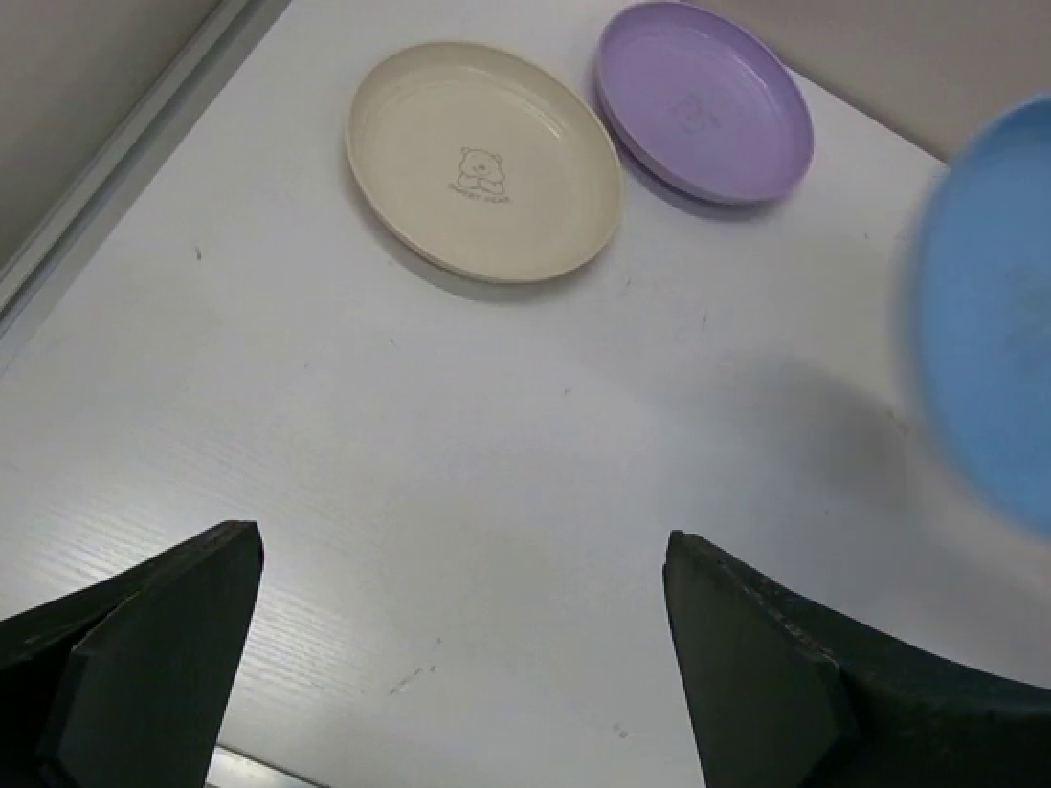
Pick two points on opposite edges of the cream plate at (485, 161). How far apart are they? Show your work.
Physical size ≈ 19.7 cm
Opposite edges: (355, 99), (614, 228)
Apparent size = √((614 - 355)² + (228 - 99)²) = 289 px
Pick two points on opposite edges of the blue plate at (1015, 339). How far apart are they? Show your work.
Physical size ≈ 17.3 cm
Opposite edges: (1004, 115), (1004, 513)
Apparent size = 513 - 115 = 398 px
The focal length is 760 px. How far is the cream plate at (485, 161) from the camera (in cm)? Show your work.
Distance = focal length × physical size / apparent size = 760 × 19.7 / 289 = 51.8 cm
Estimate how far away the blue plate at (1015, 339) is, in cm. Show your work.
Distance = focal length × physical size / apparent size = 760 × 17.3 / 398 = 33.0 cm
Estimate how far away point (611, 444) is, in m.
0.487
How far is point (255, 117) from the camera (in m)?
0.487
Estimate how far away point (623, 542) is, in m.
0.466
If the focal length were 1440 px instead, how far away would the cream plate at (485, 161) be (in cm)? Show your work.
Distance = focal length × physical size / apparent size = 1440 × 19.7 / 289 = 98.2 cm
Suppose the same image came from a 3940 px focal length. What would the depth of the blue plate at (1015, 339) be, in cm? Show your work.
Distance = focal length × physical size / apparent size = 3940 × 17.3 / 398 = 171.3 cm
